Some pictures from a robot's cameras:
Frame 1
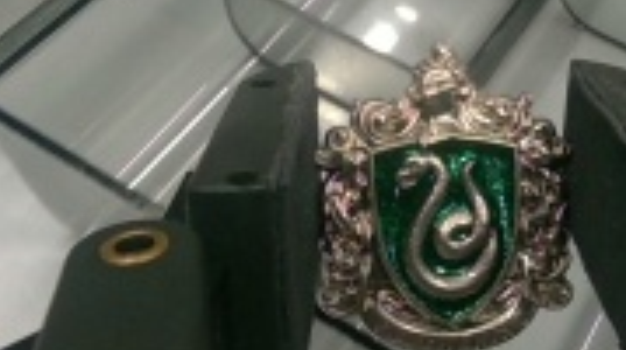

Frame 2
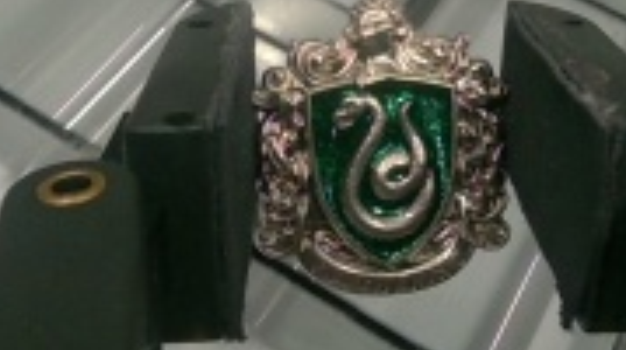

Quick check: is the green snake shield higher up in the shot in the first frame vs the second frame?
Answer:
No
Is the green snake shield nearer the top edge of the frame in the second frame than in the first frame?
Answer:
Yes
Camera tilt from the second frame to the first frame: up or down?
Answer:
Up
